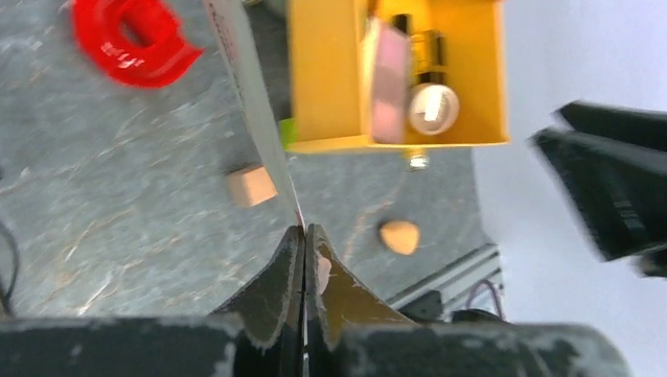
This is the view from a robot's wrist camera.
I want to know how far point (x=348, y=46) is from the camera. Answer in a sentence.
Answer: In camera coordinates, point (x=348, y=46) has a depth of 11.9 inches.
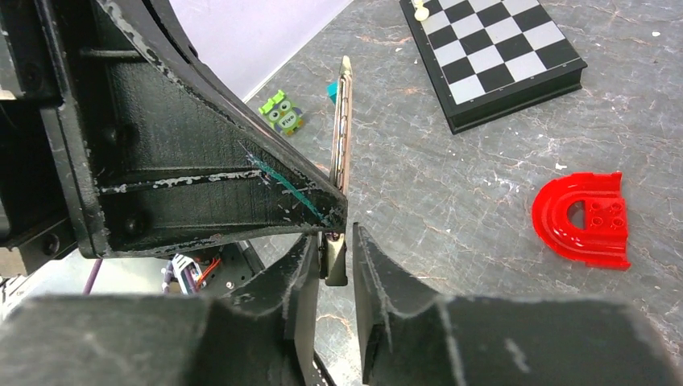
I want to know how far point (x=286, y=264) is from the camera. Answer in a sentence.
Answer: In camera coordinates, point (x=286, y=264) has a depth of 3.9 inches.
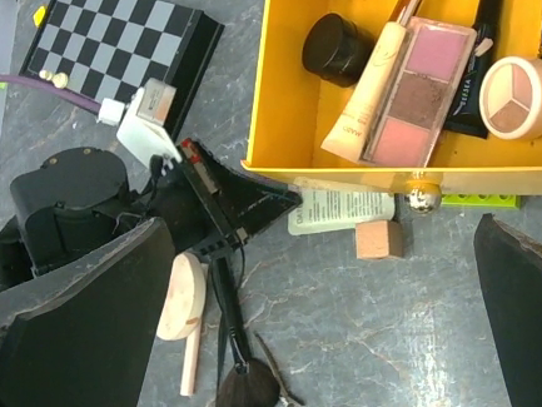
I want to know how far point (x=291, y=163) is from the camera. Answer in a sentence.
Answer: In camera coordinates, point (x=291, y=163) has a depth of 15.1 inches.
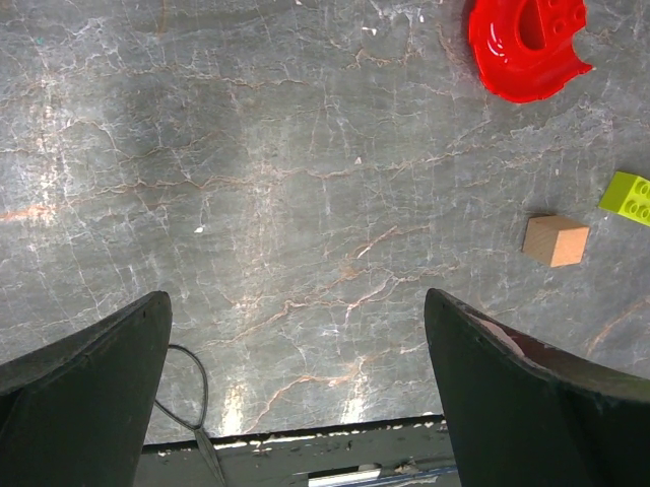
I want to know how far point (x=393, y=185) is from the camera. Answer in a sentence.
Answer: In camera coordinates, point (x=393, y=185) has a depth of 11.6 inches.
